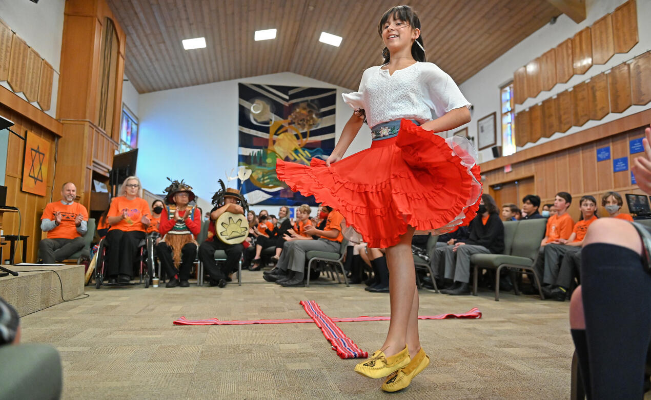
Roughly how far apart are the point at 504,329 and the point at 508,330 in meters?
0.02

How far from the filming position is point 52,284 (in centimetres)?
328

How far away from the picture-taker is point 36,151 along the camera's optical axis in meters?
6.43

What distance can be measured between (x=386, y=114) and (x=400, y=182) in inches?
11.5

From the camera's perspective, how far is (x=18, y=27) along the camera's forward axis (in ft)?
19.7

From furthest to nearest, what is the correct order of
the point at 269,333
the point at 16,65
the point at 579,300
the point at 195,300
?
the point at 16,65 → the point at 195,300 → the point at 269,333 → the point at 579,300

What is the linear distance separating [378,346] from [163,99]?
43.4 ft

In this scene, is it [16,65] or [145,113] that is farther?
[145,113]

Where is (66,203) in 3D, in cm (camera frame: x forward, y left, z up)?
(535, 312, -5)

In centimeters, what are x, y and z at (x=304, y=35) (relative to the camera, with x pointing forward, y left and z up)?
(1174, 56, 435)

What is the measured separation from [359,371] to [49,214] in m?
5.09

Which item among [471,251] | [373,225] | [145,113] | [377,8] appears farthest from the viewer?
[145,113]

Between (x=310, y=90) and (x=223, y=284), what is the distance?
423 inches

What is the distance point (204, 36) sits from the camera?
412 inches

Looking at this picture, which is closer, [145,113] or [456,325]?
[456,325]

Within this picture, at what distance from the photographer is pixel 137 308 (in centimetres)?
321

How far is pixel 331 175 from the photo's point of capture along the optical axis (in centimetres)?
158

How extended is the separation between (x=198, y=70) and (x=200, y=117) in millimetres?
1654

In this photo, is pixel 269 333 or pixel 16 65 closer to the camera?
pixel 269 333

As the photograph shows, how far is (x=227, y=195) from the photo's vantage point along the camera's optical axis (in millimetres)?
5438

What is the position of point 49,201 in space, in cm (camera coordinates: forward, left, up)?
(693, 431, -3)

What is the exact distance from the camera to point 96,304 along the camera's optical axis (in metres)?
3.37

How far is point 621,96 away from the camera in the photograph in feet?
23.9
